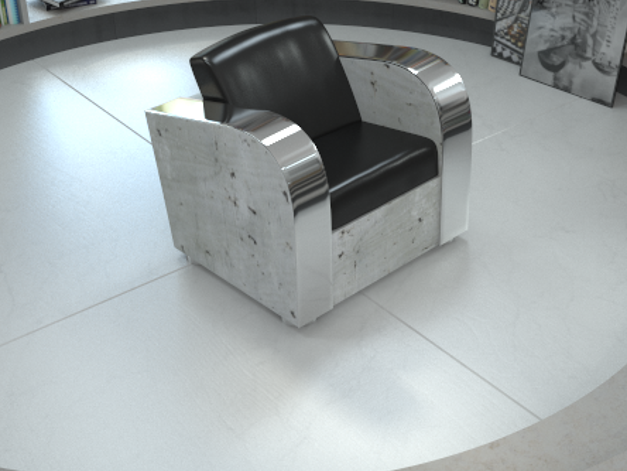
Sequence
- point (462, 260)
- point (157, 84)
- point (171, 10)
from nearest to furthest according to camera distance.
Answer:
point (462, 260)
point (157, 84)
point (171, 10)

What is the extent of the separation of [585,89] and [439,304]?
1.67m

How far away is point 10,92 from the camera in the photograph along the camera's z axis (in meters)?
5.50

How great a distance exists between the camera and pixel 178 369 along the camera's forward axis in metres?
3.90

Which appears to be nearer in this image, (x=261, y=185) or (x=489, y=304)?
(x=261, y=185)

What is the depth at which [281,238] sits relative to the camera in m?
3.87

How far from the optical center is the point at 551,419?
11.2 ft

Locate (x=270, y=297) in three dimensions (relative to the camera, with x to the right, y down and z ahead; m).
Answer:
(-0.14, 0.20, 4.05)

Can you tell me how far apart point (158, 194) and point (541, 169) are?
148 centimetres

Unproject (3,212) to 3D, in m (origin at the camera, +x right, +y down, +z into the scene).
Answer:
(-1.13, -0.08, 4.69)

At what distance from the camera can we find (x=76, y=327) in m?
4.09

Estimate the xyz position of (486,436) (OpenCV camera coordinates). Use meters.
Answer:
(0.50, 0.58, 3.60)

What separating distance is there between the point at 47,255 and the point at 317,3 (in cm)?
217

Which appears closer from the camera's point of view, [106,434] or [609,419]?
[609,419]

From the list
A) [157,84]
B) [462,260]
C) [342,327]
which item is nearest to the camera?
[342,327]

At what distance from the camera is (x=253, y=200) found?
12.8 ft

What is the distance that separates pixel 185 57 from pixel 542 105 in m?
1.65

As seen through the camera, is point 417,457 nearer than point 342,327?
Yes

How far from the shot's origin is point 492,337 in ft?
13.1

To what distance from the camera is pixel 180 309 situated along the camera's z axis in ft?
13.7

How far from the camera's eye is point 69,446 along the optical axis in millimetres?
3627

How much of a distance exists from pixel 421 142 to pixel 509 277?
1.84 ft

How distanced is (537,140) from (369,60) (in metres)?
1.09
